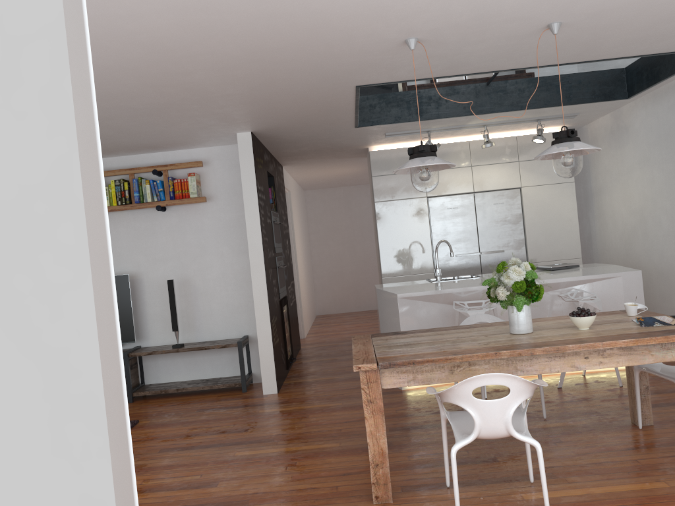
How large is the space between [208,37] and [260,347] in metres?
3.22

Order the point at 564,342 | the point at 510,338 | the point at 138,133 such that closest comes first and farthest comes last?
the point at 564,342, the point at 510,338, the point at 138,133

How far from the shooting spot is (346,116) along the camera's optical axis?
17.5 ft

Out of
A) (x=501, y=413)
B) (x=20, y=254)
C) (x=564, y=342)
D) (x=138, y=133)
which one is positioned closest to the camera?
(x=20, y=254)

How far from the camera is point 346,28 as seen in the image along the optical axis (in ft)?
10.3

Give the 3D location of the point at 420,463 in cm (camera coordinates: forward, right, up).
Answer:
(350, 50, -126)

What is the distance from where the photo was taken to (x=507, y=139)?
22.9ft

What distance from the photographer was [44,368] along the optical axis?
3.67 feet

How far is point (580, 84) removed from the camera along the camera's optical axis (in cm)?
575

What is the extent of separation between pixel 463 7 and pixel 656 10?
1237mm

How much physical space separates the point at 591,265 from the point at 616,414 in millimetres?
2049

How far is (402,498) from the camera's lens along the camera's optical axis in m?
3.05

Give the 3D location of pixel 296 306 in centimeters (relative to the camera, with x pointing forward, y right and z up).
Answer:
(883, -61, -80)

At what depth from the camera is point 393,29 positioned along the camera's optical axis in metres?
3.24

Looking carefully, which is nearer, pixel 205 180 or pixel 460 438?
pixel 460 438

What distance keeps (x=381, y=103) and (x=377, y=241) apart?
1985 mm

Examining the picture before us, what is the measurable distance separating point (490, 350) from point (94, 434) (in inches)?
88.7

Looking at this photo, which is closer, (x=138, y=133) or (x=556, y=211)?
(x=138, y=133)

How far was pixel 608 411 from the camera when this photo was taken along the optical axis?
410 centimetres

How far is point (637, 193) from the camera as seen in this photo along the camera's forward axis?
19.7 ft

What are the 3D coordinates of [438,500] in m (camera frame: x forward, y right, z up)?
(2.99, 0.52, -1.26)

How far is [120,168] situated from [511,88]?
408 cm

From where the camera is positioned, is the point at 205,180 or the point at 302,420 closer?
the point at 302,420
